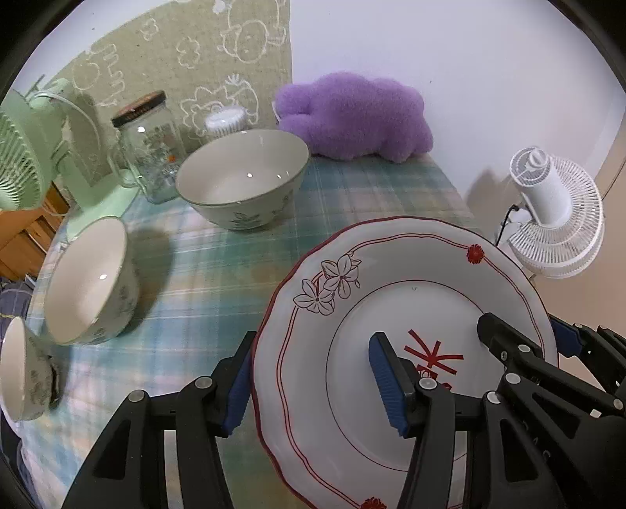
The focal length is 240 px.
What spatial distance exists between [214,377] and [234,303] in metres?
0.123

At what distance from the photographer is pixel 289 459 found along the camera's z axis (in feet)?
0.240

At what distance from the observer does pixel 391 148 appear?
0.286 m

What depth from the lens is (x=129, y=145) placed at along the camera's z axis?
0.185 m

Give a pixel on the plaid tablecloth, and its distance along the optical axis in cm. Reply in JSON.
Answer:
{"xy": [219, 270], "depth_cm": 21.3}

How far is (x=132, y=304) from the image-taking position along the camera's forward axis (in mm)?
160

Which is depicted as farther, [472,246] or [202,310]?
[202,310]

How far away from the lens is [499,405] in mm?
55

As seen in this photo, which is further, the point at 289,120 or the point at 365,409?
the point at 289,120

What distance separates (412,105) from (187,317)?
0.374 metres

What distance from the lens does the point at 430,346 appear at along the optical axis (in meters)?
0.121

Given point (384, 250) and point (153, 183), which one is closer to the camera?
point (384, 250)

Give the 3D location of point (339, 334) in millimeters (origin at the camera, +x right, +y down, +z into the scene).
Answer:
(13, 33, 125)

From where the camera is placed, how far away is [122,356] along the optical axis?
163mm

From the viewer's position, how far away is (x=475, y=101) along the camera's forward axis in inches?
11.35

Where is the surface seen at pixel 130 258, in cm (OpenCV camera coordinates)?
(-14.6, -1.2, 14.8)

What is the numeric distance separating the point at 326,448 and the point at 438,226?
5.29 inches

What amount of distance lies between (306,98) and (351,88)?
0.062 metres
